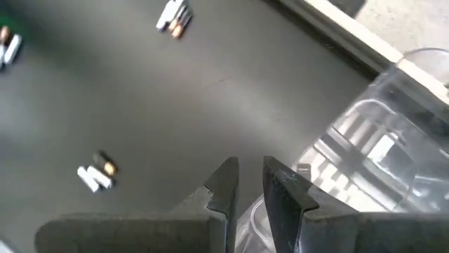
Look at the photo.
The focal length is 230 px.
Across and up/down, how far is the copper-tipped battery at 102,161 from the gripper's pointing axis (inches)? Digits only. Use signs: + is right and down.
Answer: -7.7, 4.2
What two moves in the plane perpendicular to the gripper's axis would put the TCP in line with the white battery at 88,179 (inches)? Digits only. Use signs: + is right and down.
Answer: -8.4, 5.1
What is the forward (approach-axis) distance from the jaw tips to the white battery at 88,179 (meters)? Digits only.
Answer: 0.187
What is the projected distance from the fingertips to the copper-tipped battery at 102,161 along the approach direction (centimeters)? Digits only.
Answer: 20.0
